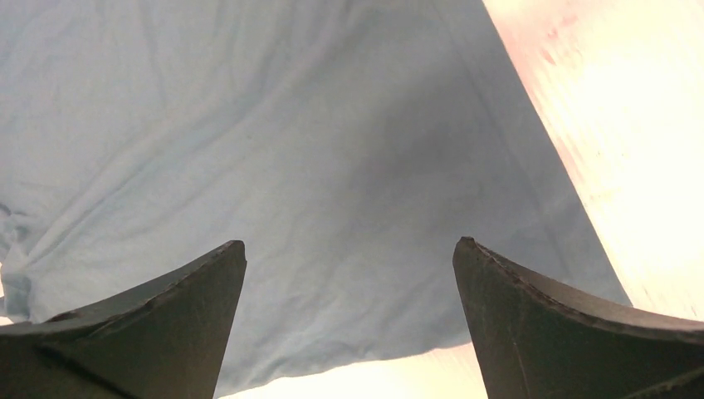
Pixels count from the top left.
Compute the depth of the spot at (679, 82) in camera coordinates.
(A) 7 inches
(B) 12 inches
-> (A) 7 inches
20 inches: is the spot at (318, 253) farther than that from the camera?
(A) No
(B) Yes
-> (A) No
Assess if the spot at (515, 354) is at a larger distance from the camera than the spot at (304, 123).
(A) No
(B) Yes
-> (A) No
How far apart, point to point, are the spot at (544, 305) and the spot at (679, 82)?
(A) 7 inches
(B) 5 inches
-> (A) 7 inches
